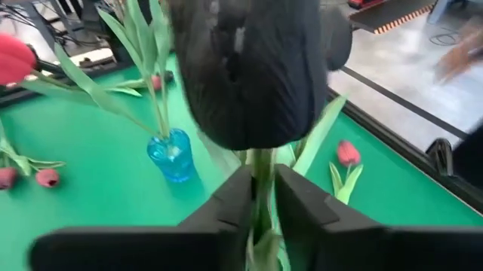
- If the image were mirrored left-to-right, which side would the maroon tulip at pixel <7, 172> be on relative to the pink tulip at pixel <348, 153>, left or right?
= right
- Pushed sideways the long way to the frame's border, which border does the pink tulip at pixel <348, 153> hit, right or left?
= left
